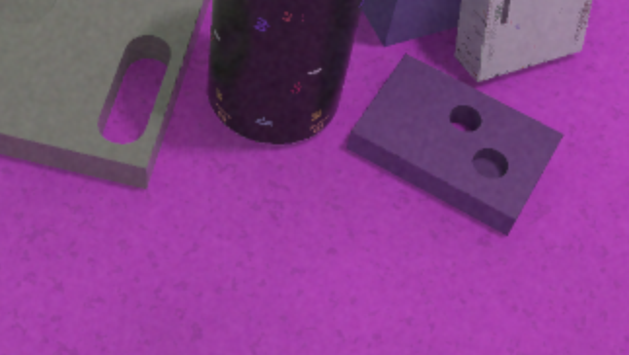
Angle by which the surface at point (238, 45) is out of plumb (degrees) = 0
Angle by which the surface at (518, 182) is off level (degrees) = 0
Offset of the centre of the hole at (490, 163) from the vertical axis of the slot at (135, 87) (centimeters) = 17
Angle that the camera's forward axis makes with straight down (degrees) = 33
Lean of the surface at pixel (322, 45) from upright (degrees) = 0
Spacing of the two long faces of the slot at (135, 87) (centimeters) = 2
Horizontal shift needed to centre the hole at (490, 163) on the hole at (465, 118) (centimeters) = 3
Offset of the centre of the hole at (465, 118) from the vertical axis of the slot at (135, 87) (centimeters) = 16
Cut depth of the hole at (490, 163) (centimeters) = 1
